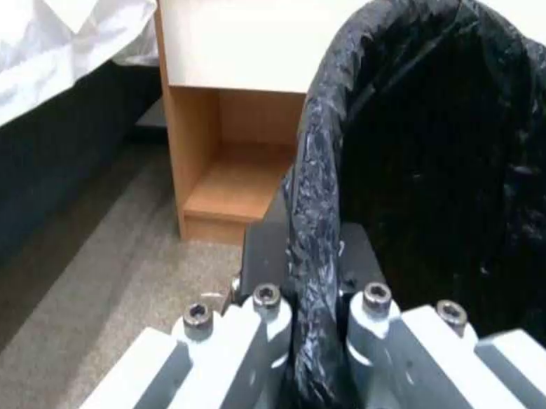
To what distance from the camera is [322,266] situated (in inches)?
3.79

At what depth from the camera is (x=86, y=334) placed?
60.9 centimetres

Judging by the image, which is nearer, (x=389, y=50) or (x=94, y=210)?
(x=389, y=50)

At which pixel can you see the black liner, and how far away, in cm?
(315, 274), 9.5 cm

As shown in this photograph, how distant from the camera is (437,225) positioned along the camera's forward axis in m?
0.22

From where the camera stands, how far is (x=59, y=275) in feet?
2.32

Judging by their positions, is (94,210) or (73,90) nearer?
(73,90)

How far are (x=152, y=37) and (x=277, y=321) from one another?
66.7 cm

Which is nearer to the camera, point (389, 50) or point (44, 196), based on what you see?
point (389, 50)

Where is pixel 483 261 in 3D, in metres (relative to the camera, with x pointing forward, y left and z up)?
(0.219, -0.134, -0.027)

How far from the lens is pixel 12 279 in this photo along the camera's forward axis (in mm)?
698

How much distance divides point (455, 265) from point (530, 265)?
0.04m

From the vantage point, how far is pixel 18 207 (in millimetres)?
457

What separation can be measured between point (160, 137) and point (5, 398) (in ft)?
2.38

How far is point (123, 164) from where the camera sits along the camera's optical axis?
1.03 m

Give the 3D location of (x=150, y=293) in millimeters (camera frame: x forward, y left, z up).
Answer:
(677, 246, -134)

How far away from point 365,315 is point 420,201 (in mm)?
141

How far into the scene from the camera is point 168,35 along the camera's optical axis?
612mm
